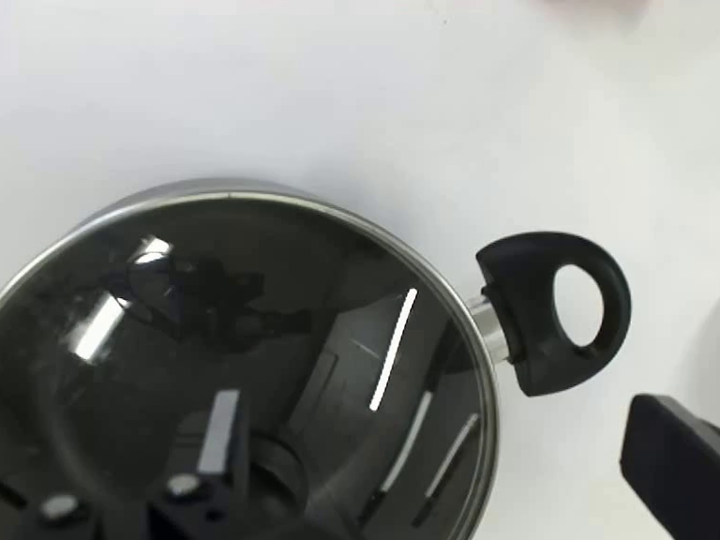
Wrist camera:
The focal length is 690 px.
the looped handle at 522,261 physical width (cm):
5.6
